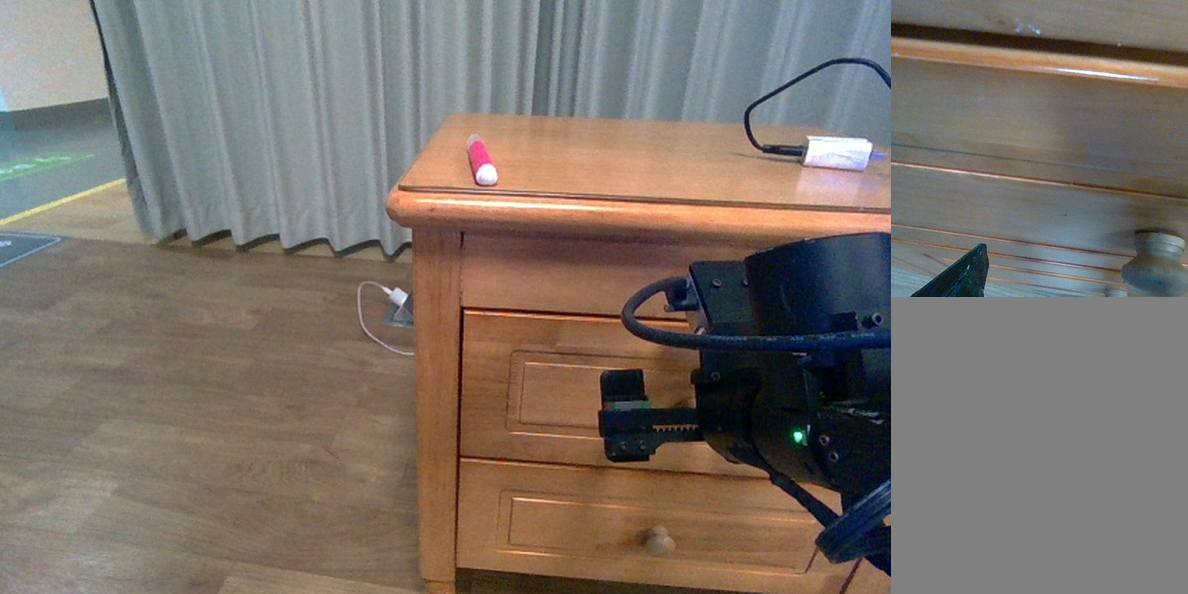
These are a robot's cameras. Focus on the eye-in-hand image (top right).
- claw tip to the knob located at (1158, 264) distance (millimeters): 18
